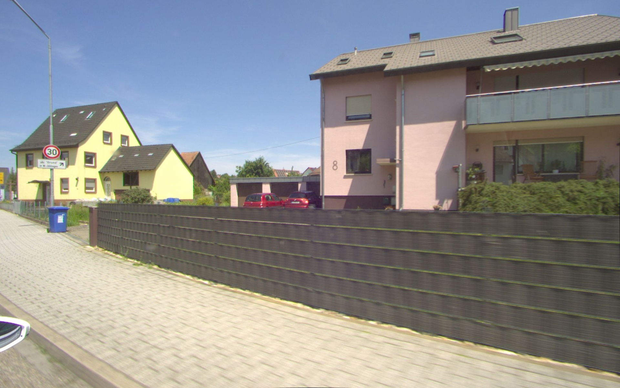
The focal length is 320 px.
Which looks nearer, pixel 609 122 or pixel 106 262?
pixel 106 262

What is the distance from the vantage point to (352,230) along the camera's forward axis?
12.2ft

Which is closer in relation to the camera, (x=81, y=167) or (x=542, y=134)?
(x=542, y=134)

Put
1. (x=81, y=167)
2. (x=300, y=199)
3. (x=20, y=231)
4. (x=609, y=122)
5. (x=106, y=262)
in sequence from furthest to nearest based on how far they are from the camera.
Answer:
(x=81, y=167), (x=300, y=199), (x=20, y=231), (x=609, y=122), (x=106, y=262)

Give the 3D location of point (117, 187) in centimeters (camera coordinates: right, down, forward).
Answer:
(-2225, -140, 3662)

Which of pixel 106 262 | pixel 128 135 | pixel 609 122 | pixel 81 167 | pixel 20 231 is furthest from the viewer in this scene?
pixel 128 135

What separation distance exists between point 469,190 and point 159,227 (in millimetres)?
11375

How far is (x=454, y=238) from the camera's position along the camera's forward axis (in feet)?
10.4

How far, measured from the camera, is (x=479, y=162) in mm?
14907

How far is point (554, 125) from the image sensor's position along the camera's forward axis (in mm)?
13325

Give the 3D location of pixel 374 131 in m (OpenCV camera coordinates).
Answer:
(3.48, -3.56, 17.12)

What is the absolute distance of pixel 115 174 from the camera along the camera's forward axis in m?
36.7

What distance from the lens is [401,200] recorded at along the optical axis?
15.1 meters

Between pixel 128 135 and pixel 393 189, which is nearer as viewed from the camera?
pixel 393 189

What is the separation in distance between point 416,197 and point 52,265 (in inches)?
528

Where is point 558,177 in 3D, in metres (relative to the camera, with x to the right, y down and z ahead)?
(10.46, -0.92, 13.39)

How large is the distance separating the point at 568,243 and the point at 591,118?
42.6 feet

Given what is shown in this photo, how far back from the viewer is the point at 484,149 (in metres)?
14.9

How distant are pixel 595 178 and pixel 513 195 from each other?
4381 millimetres

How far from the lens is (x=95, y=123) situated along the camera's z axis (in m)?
36.8

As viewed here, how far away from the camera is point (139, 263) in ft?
22.1

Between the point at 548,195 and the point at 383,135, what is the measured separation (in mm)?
8016

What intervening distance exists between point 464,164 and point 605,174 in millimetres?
5590
